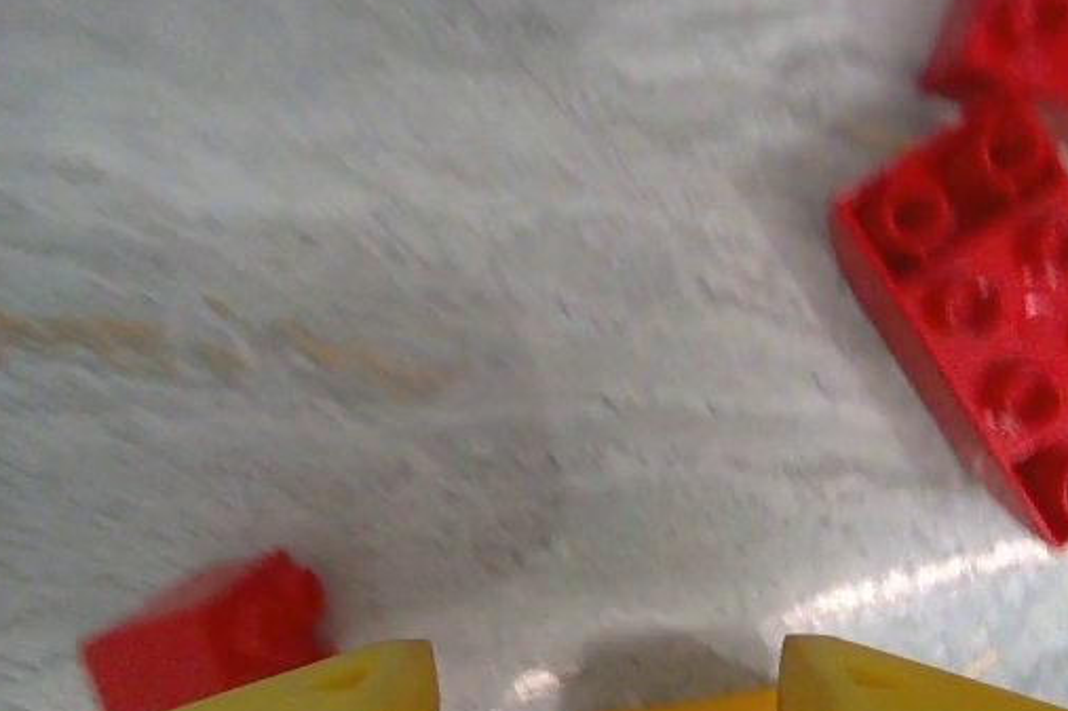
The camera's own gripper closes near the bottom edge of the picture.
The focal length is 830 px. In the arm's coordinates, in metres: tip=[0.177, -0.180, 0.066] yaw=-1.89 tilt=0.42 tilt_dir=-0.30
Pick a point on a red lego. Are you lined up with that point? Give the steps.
Red lego: at (1016, 319)
Spot straight below the gripper: (607, 564)
Offset right in the image ≈ 0.061 m
Offset up in the image ≈ 0.042 m
Image right, in the arm's axes = (cos(yaw), sin(yaw)) = (cos(-1.89), sin(-1.89)) = (-0.314, -0.949)
Image up, in the arm's axes = (-sin(yaw), cos(yaw)) = (0.949, -0.314)
Move = offset right · image right + offset up · image up = 0.061 · (-0.314, -0.949) + 0.042 · (0.949, -0.314) = (0.021, -0.071) m
New position = tip + move = (0.177, -0.180) + (0.021, -0.071) = (0.198, -0.251) m
Distance to move = √(0.021² + (-0.071)²) = 0.074 m
Lined up (within 0.02 m)? 0.074 ≥ 0.02, so no
